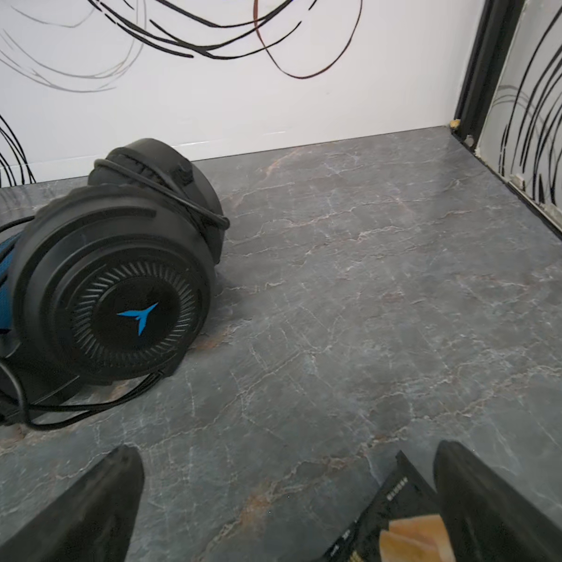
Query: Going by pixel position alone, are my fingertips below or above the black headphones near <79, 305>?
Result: below
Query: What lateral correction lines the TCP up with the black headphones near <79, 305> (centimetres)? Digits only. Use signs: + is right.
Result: -9.3
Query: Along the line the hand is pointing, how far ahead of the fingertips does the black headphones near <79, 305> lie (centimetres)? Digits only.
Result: 6.3
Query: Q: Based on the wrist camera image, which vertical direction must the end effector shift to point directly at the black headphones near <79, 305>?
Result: up
